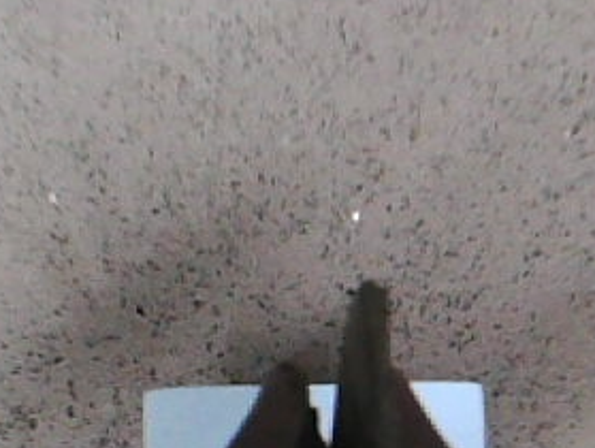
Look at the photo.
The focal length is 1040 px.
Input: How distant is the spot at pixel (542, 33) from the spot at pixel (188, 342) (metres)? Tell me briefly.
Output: ~0.148 metres
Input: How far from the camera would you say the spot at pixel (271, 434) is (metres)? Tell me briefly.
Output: Approximately 0.105 metres.
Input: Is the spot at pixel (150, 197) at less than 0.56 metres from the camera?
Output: Yes.
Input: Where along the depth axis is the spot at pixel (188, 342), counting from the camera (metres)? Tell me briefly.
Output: The spot at pixel (188, 342) sits about 0.302 metres away.
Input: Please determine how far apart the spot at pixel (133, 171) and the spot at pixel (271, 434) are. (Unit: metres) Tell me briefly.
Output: It's about 0.216 metres.
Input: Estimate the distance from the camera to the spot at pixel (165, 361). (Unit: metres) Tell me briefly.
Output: I'd estimate 0.300 metres.
